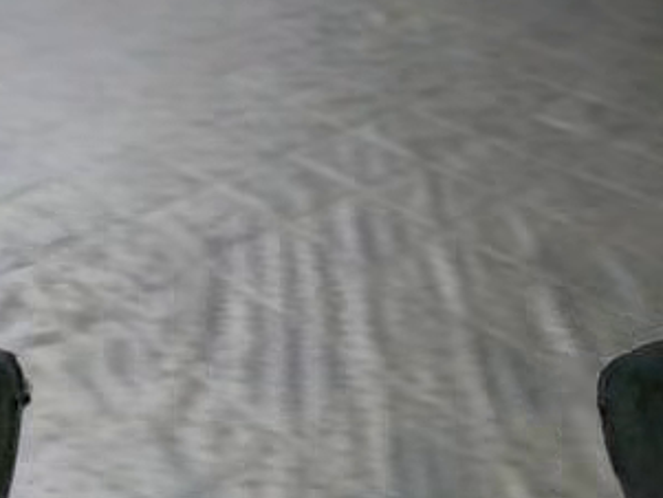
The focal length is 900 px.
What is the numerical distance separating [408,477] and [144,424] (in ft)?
0.569

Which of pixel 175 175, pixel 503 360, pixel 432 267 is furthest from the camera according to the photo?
pixel 175 175

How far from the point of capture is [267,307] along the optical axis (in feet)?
2.262

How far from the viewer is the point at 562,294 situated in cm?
74.1

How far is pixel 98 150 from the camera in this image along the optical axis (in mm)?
882

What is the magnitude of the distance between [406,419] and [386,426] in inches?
0.59

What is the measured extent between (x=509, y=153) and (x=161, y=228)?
0.375 meters

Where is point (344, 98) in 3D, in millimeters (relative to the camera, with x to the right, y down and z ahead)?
(13, -167, 1027)

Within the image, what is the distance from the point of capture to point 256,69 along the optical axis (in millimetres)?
1077

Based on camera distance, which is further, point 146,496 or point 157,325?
point 157,325

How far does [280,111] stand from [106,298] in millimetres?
375

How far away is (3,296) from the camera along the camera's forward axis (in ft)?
2.221

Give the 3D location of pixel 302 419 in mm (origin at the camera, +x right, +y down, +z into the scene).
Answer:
(-19, 114, 590)

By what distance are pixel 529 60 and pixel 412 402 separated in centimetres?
67.1

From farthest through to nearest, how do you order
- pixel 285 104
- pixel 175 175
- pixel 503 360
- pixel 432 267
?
pixel 285 104 > pixel 175 175 > pixel 432 267 > pixel 503 360

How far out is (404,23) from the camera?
4.096 ft

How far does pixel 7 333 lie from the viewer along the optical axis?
638 mm

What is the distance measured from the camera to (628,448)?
103 mm

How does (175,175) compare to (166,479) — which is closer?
(166,479)

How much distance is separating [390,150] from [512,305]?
26.4cm

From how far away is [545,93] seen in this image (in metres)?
1.080

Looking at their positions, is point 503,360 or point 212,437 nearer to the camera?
point 212,437

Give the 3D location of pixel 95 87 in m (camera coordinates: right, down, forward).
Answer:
(-0.266, -0.181, 1.005)
